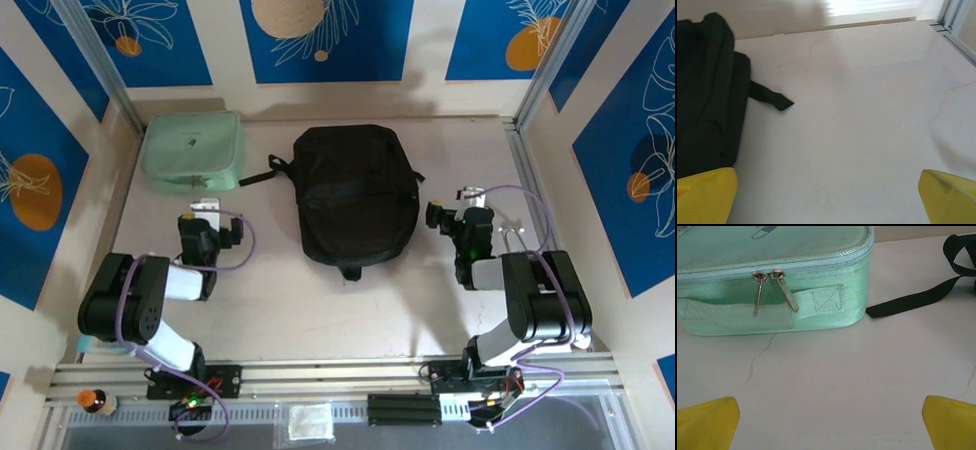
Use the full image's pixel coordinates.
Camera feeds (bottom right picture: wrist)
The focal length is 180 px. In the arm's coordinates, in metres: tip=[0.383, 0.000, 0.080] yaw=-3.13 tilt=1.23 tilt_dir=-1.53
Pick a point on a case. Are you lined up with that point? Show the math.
Case: at (770, 277)
Where the gripper would land if lowered straight down: (839, 440)
Offset right in the image ≈ -0.050 m
Offset up in the image ≈ 0.112 m
Image right, in the arm's axes = (cos(yaw), sin(yaw)) = (cos(-3.13), sin(-3.13)) = (-1.000, -0.012)
Image up, in the arm's axes = (-sin(yaw), cos(yaw)) = (0.012, -1.000)
Move = offset right × image right + offset up × image up = -0.050 × (-1.000, -0.012) + 0.112 × (0.012, -1.000) = (0.051, -0.111) m
Goal = tip + move = (0.383, 0.000) + (0.051, -0.111) = (0.434, -0.111) m
Length of the move = √(0.051² + (-0.111)²) = 0.122 m
Lined up (within 0.02 m)? 0.122 ≥ 0.02, so no
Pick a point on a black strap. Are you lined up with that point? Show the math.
Black strap: at (910, 303)
Where the gripper would land if lowered straight down: (839, 440)
Offset right in the image ≈ 0.100 m
Offset up in the image ≈ 0.154 m
Image right, in the arm's axes = (cos(yaw), sin(yaw)) = (cos(-3.13), sin(-3.13)) = (-1.000, -0.012)
Image up, in the arm's axes = (-sin(yaw), cos(yaw)) = (0.012, -1.000)
Move = offset right × image right + offset up × image up = 0.100 × (-1.000, -0.012) + 0.154 × (0.012, -1.000) = (-0.098, -0.155) m
Goal = tip + move = (0.383, 0.000) + (-0.098, -0.155) = (0.285, -0.155) m
Length of the move = √((-0.098)² + (-0.155)²) = 0.183 m
Lined up (within 0.02 m)? 0.183 ≥ 0.02, so no
